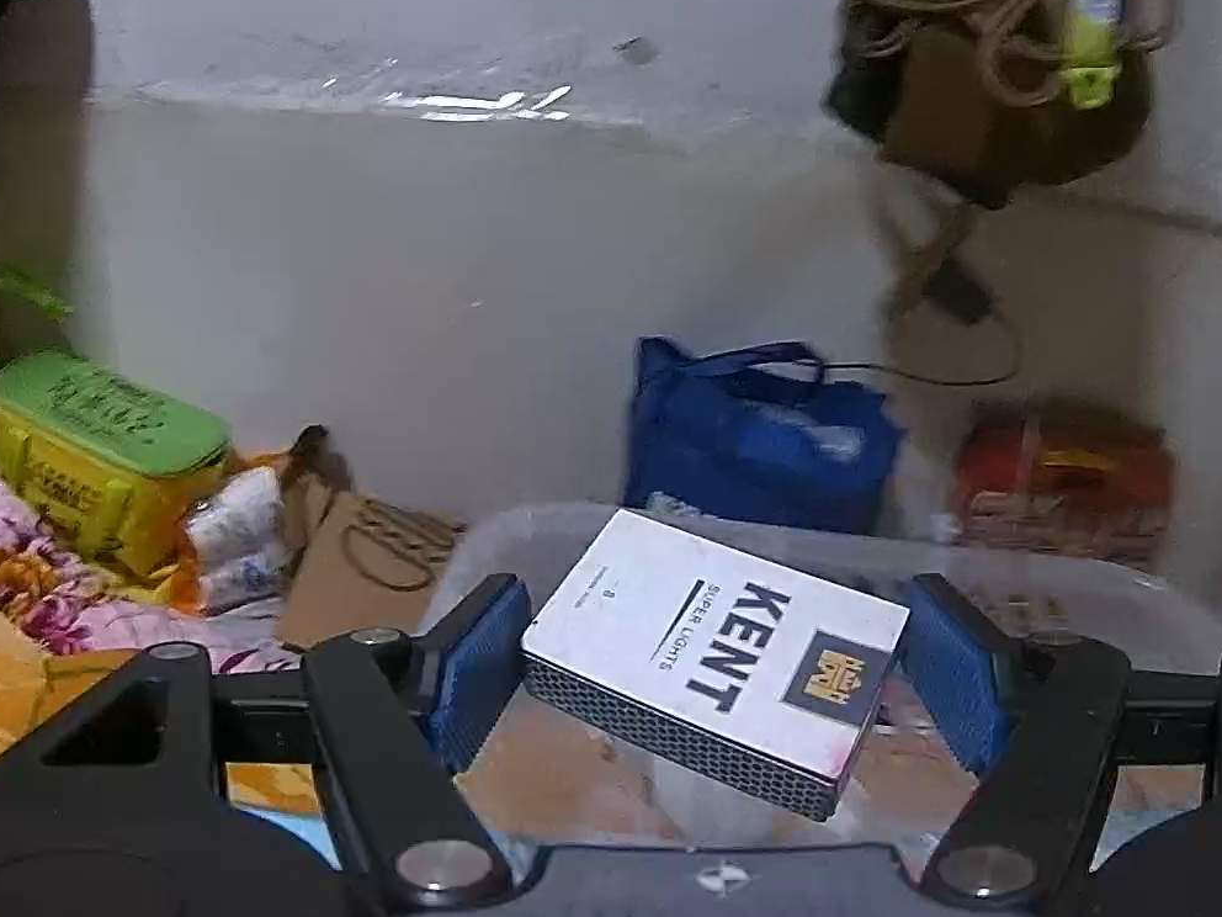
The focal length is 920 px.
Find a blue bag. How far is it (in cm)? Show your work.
Pixel: (737, 441)
Opposite edges: (631, 415), (896, 447)
Apparent span = sqrt((896 - 631)**2 + (447 - 415)**2) = 267 px
True span ~ 25.7 cm
Depth = focal length * true span / apparent span = 920 * 25.7 / 267 = 88.6 cm
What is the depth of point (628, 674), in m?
0.125
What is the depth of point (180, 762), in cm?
6.8
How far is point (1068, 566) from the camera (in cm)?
34.3
